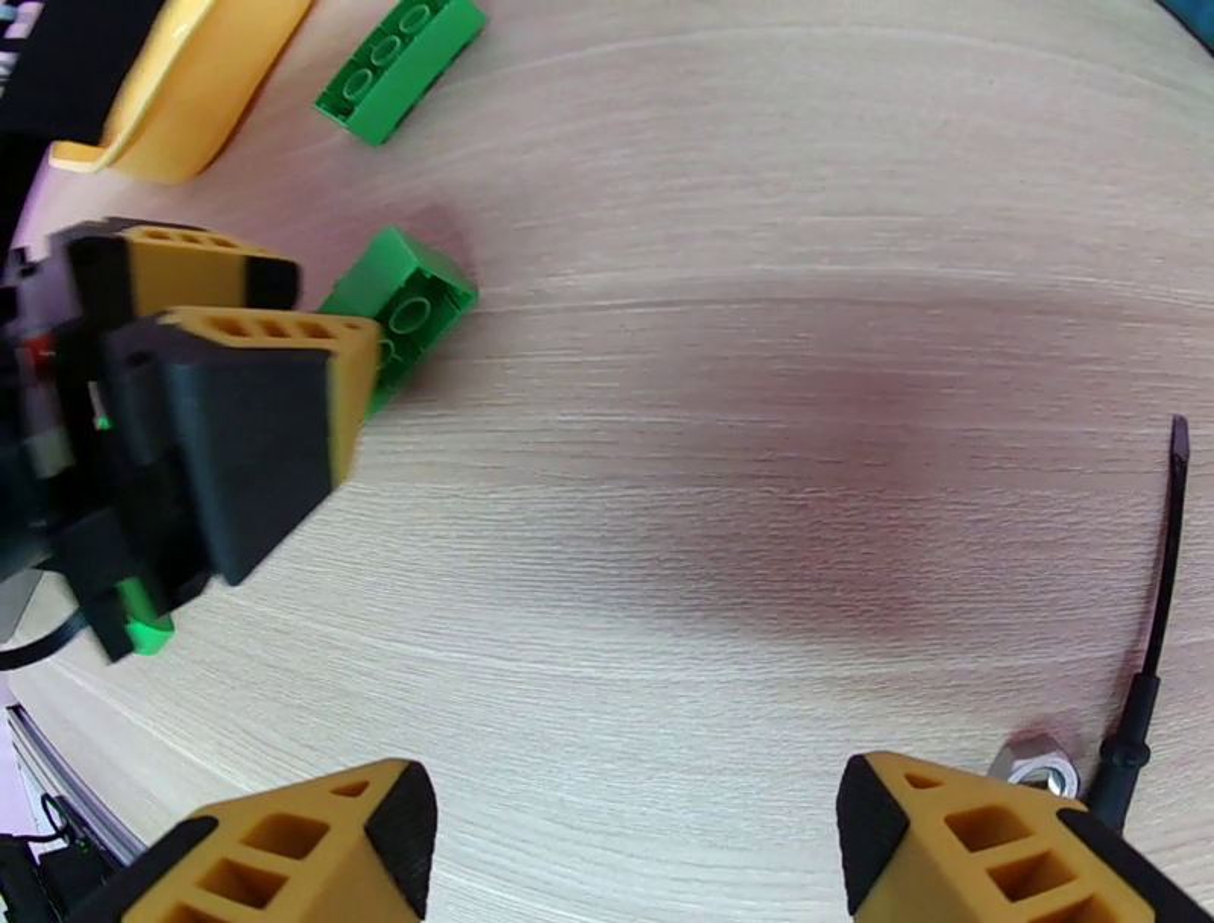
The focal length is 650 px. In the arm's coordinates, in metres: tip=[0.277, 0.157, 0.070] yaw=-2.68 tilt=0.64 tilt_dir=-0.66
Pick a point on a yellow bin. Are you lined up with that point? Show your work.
Yellow bin: pixel (204, 63)
Going straight down, the gripper lands at: (718, 699)
Error right in the picture ≈ -0.206 m
Error up in the picture ≈ 0.249 m
Picture right, in the arm's axes = (cos(yaw), sin(yaw)) = (cos(-2.68), sin(-2.68)) = (-0.895, -0.445)
Picture up, in the arm's axes = (-sin(yaw), cos(yaw)) = (0.445, -0.895)
Move = error right × picture right + error up × picture up = -0.206 × (-0.895, -0.445) + 0.249 × (0.445, -0.895) = (0.295, -0.131) m
Goal = tip + move = (0.277, 0.157) + (0.295, -0.131) = (0.572, 0.026) m
Length of the move = √(0.295² + (-0.131)²) = 0.323 m
Lined up (within 0.02 m)? 0.323 ≥ 0.02, so no
